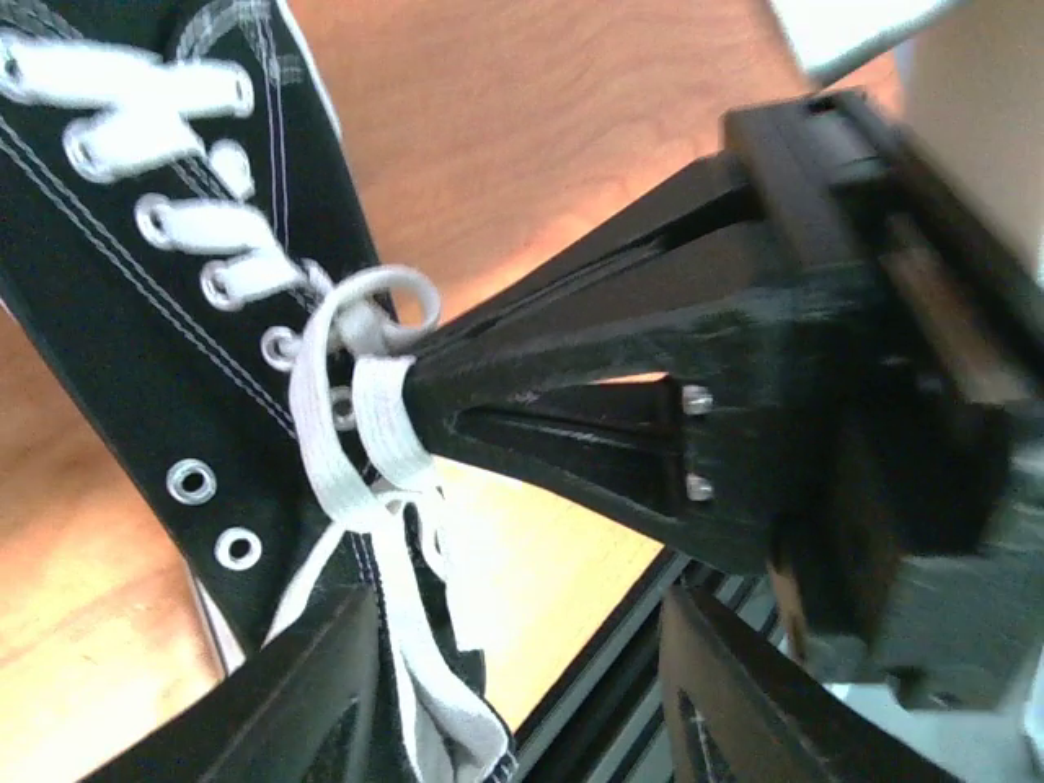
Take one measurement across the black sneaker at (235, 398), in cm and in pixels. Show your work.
Real size ≈ 7.2 cm
Endpoints: (119, 458), (434, 297)
Size in pixels = √((434 - 119)² + (458 - 297)²) = 354 px
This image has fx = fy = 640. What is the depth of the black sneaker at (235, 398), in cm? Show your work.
Depth = focal length × real size / size in pixels = 640 × 7.2 / 354 = 13.0 cm
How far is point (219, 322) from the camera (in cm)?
13.4
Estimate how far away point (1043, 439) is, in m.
0.063
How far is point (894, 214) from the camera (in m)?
0.094
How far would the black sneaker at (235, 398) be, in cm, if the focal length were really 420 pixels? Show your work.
Depth = focal length × real size / size in pixels = 420 × 7.2 / 354 = 8.5 cm
